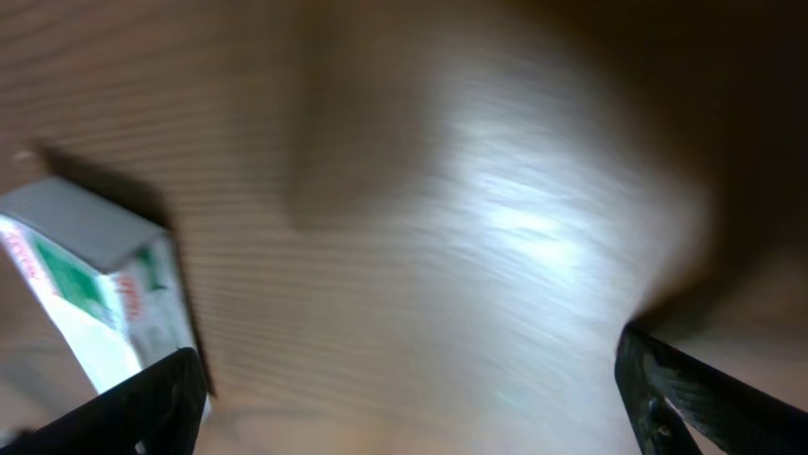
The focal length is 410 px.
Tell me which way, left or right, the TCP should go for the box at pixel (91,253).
left
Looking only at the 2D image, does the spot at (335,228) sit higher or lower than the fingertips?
higher
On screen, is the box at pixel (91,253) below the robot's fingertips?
no
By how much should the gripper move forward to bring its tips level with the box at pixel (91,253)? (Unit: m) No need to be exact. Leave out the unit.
0.03
